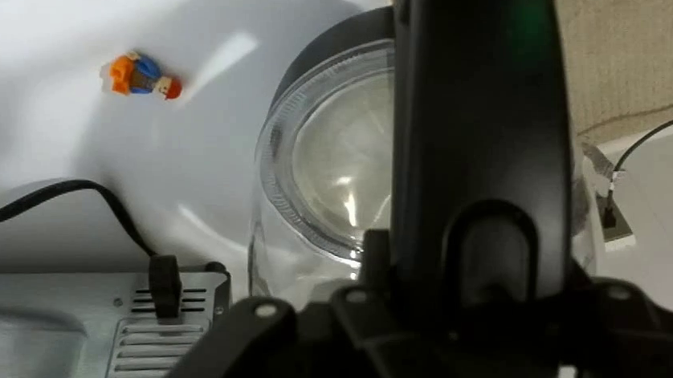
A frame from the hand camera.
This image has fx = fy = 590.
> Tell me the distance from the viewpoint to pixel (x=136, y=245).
about 42.3 cm
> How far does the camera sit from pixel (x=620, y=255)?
about 130.8 cm
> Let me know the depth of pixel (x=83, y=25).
about 31.4 cm
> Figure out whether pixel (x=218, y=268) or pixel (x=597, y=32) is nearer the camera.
pixel (x=218, y=268)
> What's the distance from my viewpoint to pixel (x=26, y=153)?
about 36.8 cm
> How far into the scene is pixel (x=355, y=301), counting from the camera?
about 12.3 cm
